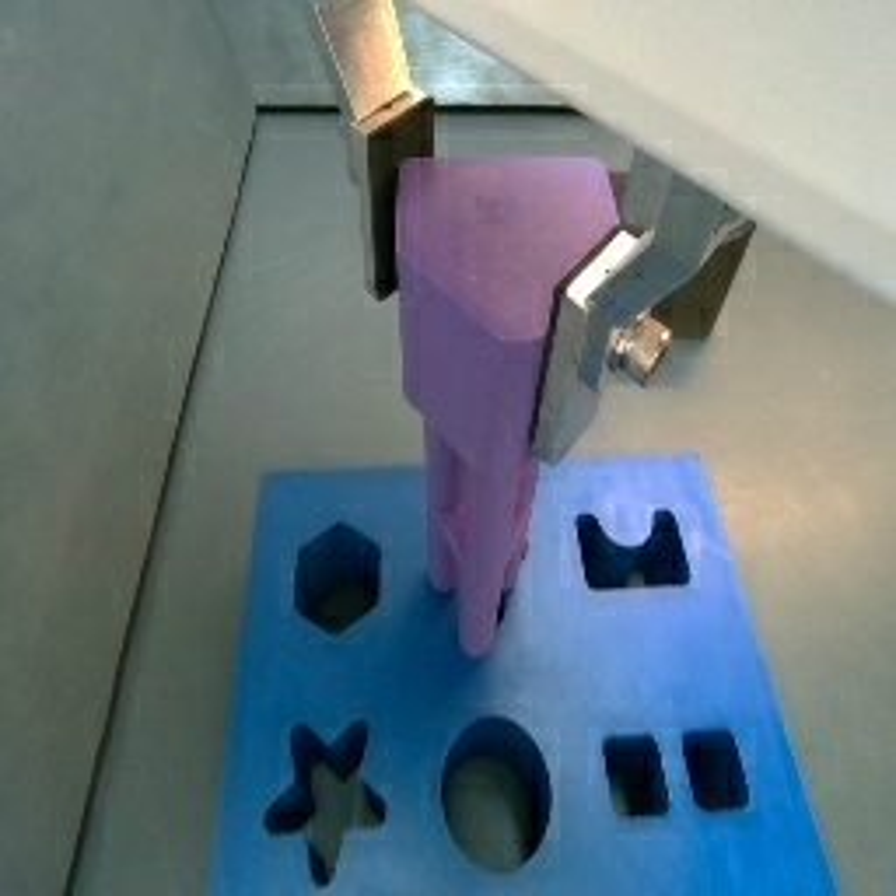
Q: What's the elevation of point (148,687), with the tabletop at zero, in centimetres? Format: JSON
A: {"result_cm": 0.0}
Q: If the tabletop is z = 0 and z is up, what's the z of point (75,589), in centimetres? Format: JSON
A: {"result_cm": 3.1}
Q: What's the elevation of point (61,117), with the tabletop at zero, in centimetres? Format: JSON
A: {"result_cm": 10.6}
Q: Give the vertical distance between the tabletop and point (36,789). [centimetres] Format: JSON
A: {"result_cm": 2.6}
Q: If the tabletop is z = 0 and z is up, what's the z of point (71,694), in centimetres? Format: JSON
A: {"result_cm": 2.1}
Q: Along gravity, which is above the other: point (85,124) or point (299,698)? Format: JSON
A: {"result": "point (85,124)"}
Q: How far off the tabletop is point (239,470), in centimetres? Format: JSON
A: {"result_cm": 0.0}
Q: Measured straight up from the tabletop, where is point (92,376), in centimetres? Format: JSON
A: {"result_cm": 5.3}
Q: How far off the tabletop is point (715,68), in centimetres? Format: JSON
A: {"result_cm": 24.7}
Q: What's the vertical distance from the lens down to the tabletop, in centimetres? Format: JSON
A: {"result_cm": 27.8}
